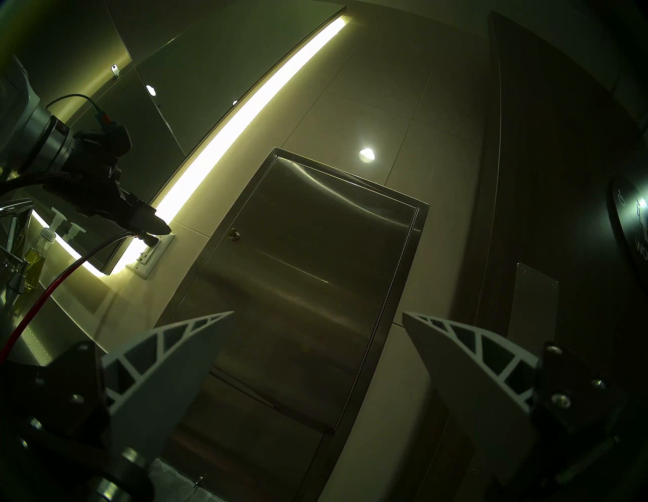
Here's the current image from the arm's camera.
Pick the nearer of point (245, 37) and point (275, 290).
Point (275, 290)
Quick one: depth of point (276, 207) in mm? A rough figure will do. Spell it out.
Five hundred eighty-three millimetres
Depth estimate for point (125, 90), please. Report lengths in mm. A rough figure will do. Spell it out.
Seven hundred fifty-seven millimetres
